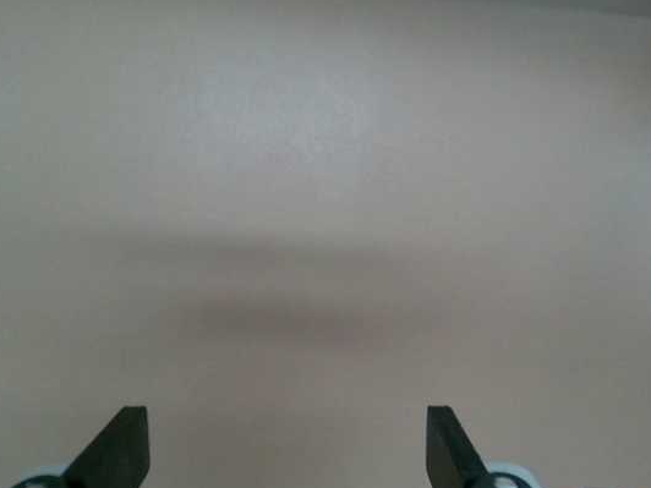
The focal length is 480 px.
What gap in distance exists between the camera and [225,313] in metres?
0.541

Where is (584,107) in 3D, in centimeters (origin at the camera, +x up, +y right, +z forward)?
(15.2, 28.8, 52.5)

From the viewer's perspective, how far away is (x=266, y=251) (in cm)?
53.2

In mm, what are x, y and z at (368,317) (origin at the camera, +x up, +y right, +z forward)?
(-85, 50, 551)

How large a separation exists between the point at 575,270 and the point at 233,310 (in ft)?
1.313

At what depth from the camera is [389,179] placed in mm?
523

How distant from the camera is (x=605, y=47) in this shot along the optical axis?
51.7cm

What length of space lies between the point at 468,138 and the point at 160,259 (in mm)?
366

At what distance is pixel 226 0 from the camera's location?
0.484 meters

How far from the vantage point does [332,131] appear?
511mm

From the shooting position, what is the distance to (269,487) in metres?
0.583

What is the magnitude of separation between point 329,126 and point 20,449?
52.5 centimetres

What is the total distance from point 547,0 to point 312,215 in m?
0.343

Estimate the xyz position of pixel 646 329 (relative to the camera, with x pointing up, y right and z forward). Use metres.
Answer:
(-0.103, 0.388, 0.575)

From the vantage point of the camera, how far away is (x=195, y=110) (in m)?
0.499

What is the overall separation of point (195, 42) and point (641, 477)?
2.436ft

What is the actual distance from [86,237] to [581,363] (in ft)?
1.960

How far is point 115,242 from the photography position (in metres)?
0.520
